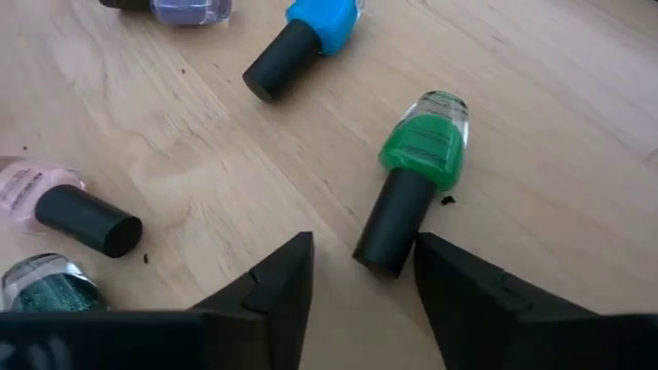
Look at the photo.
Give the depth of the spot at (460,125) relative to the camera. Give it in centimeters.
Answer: About 9.8 cm.
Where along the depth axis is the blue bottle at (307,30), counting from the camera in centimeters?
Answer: About 11.7 cm.
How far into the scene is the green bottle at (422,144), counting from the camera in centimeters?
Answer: About 9.5 cm.
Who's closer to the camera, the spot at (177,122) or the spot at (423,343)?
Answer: The spot at (423,343).
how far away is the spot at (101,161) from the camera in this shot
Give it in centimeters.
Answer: About 11.5 cm.
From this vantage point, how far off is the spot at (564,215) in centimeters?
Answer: About 10.2 cm.
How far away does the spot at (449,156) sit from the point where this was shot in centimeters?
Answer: About 9.4 cm.
